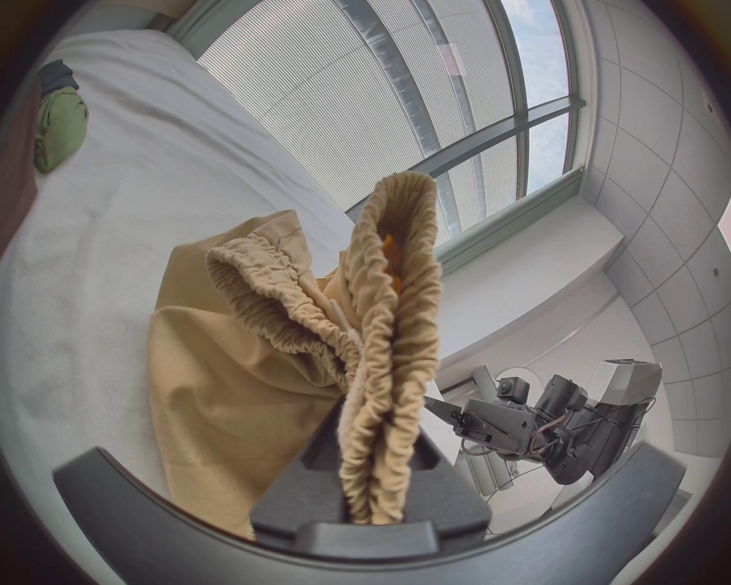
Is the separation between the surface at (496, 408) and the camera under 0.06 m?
no
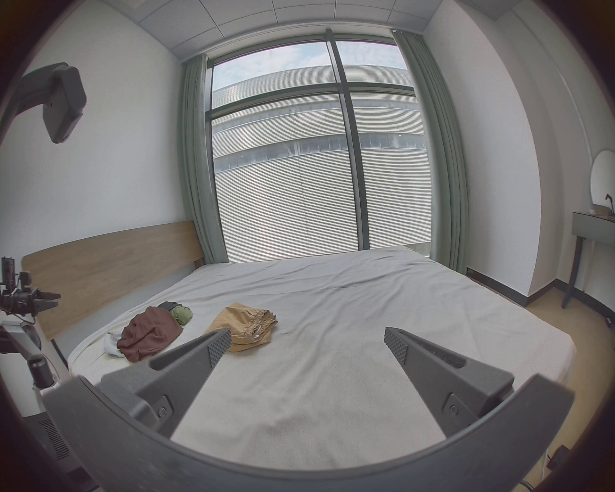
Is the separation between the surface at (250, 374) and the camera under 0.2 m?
no
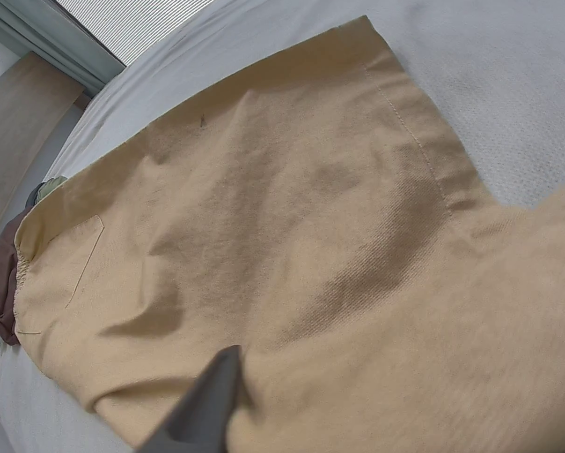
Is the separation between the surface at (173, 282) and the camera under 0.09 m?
no
